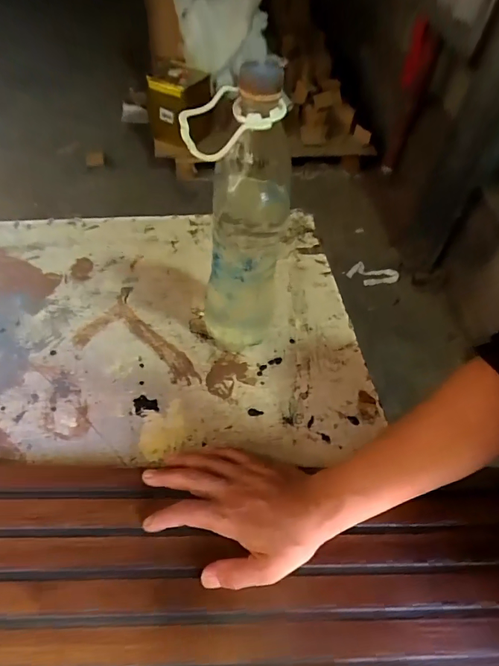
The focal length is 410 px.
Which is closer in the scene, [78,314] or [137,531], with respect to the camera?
[137,531]

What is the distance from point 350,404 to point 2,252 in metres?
0.505

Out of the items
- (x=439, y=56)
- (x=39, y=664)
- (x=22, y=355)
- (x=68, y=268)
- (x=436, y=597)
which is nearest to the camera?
(x=39, y=664)

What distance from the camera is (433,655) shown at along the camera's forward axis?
32.1 centimetres

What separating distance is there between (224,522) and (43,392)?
0.247 m

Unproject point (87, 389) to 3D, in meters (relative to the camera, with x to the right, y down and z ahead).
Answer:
(-0.178, 0.062, 0.454)

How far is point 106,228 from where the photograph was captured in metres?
0.616

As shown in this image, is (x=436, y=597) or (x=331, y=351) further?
(x=331, y=351)

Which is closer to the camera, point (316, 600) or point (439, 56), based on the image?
point (316, 600)

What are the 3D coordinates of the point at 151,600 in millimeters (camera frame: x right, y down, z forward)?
(-78, 213, 330)

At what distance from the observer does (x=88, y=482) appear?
38.3 centimetres

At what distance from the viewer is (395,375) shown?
165.0 cm

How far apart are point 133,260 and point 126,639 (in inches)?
17.18

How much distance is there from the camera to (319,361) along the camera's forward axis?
0.496 meters

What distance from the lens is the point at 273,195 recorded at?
14.94 inches

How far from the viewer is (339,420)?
17.99 inches

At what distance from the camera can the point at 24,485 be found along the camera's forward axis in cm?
37.9

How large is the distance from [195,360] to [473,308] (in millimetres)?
1606

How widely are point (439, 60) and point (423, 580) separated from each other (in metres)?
2.669

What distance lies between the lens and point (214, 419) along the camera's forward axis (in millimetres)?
447

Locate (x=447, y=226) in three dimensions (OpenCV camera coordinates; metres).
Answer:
(0.872, -0.466, 1.817)

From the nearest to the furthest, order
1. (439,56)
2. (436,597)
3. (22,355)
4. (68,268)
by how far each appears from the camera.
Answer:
(436,597)
(22,355)
(68,268)
(439,56)

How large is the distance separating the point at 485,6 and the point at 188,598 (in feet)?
6.356
